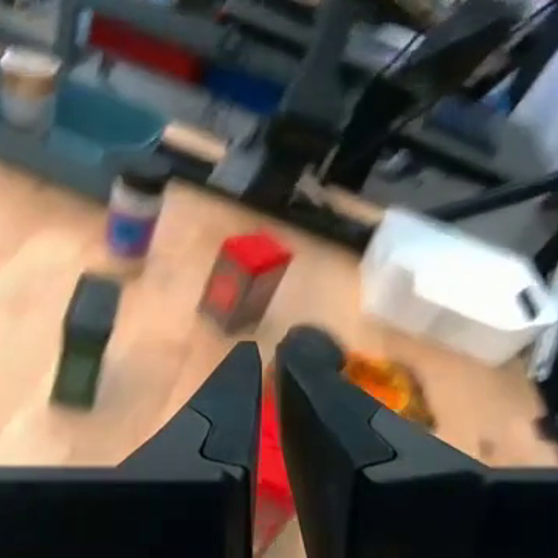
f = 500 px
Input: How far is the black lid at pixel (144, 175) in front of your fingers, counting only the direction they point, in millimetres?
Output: 342
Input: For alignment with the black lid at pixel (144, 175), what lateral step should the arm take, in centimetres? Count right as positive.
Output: -7.3
